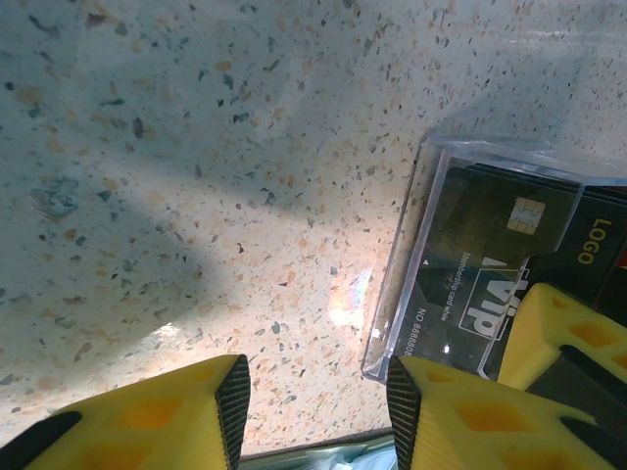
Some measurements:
How far back from the lens is the spot at pixel (259, 194)?
(a) 0.019 meters
(b) 0.057 meters
(c) 0.098 meters
(d) 0.033 meters

c

I'd like the distance from the camera to the spot at pixel (115, 115).
(a) 0.071 meters
(b) 0.038 meters

a

the spot at pixel (446, 187) further than 0.27 meters from cam
(a) No
(b) Yes

a

From the camera, how far is the spot at pixel (155, 143)?
(a) 0.077 meters
(b) 0.317 meters
(c) 0.157 meters

a

How far away does the spot at pixel (74, 194) sit from the point where this was shot?
(a) 0.044 meters
(b) 0.118 meters
(c) 0.072 meters

c

I want to know how far the spot at pixel (49, 203) is from the camera.
(a) 0.028 meters
(b) 0.044 meters
(c) 0.070 meters

c

What's the depth of the spot at pixel (578, 197) in this frame?
(a) 0.214 meters
(b) 0.114 meters

b

